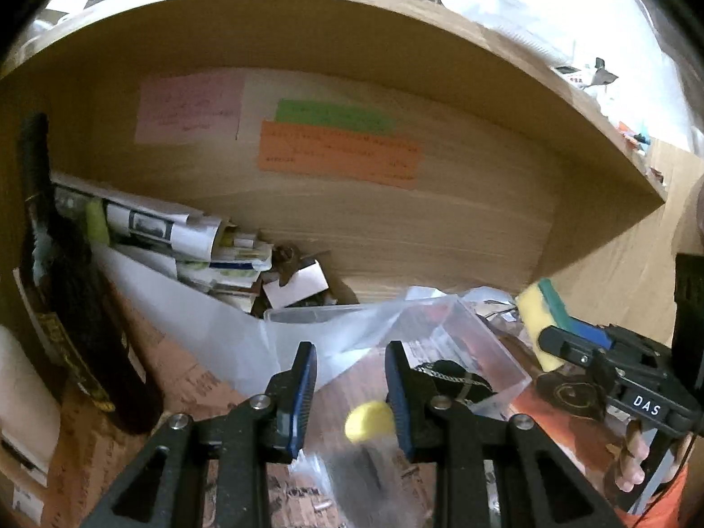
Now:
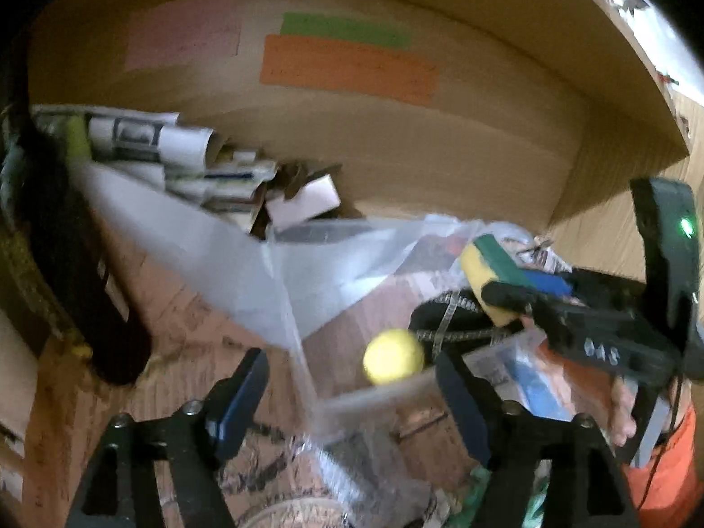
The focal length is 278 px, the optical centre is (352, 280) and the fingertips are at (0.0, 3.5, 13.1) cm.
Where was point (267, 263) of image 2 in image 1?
[264, 337]
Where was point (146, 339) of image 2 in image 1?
[160, 399]
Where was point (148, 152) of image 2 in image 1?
[161, 242]
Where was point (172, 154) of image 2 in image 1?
[182, 247]
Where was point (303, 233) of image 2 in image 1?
[296, 313]
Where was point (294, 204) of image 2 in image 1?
[288, 288]
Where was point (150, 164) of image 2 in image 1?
[163, 252]
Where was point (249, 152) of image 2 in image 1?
[248, 238]
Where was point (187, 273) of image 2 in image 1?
[197, 347]
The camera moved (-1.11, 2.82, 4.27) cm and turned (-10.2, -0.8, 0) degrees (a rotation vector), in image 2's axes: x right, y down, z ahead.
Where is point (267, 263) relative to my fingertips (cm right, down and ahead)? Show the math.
Match in image 1: (264, 337)
Lens distortion: too large to triangulate
Depth: about 27.1 cm
Right of the camera: about -8.6 cm
Down from the camera: about -1.7 cm
Offset = (right, down, depth) - fingertips = (-8.6, -1.7, 27.1) - (0.0, 3.5, 13.1) = (-8.6, -5.2, 14.0) cm
Is that point where the fingertips would close? no
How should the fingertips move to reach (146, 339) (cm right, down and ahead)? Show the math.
Match in image 1: (160, 399)
Lens distortion: too large to triangulate
Depth: about 20.0 cm
Right of the camera: about -19.0 cm
Down from the camera: about 5.5 cm
Offset = (right, down, depth) - fingertips = (-19.0, 5.5, 20.0) - (0.0, 3.5, 13.1) = (-19.0, 2.0, 6.9) cm
Is that point where the fingertips would close? no
